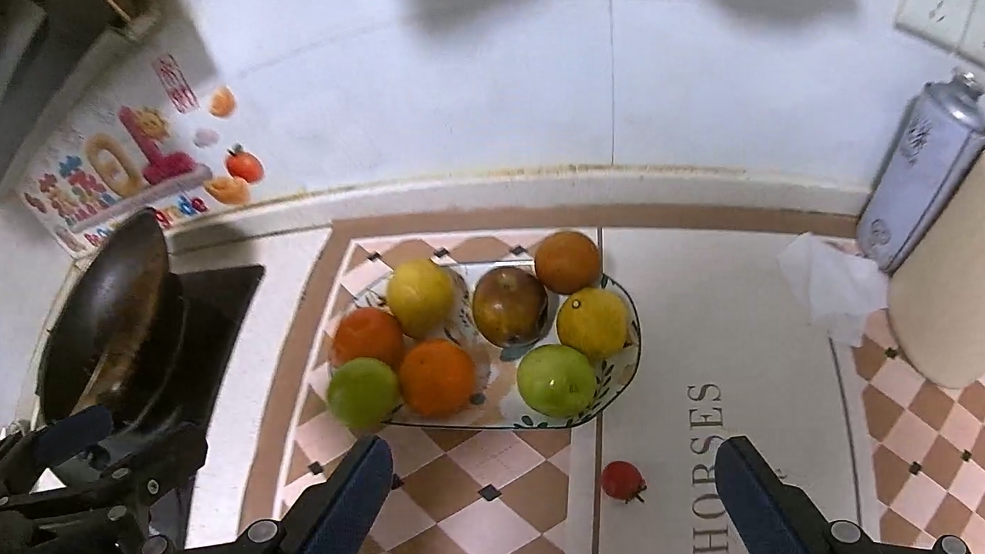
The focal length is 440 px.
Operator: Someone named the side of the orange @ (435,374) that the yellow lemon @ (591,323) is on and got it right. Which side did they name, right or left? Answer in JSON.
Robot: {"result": "right"}
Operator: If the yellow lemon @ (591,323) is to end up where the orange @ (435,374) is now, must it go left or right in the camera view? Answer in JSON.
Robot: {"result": "left"}
